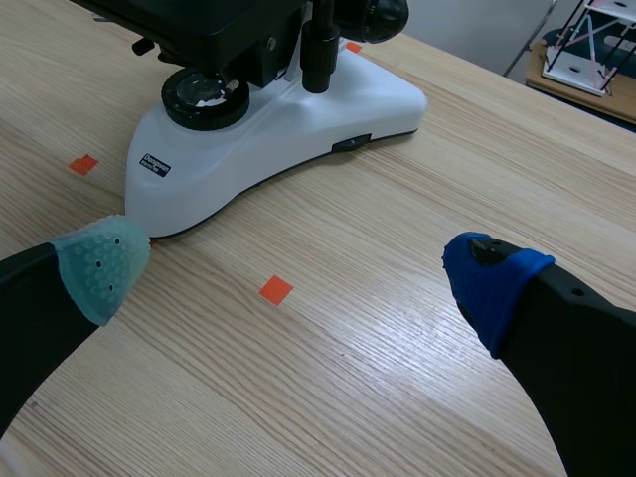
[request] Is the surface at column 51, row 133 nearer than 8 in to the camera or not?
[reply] nope
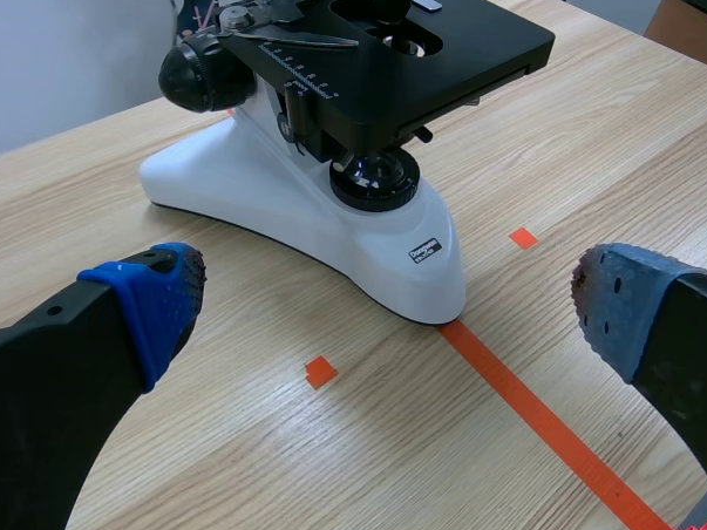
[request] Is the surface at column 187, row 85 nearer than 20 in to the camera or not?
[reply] yep
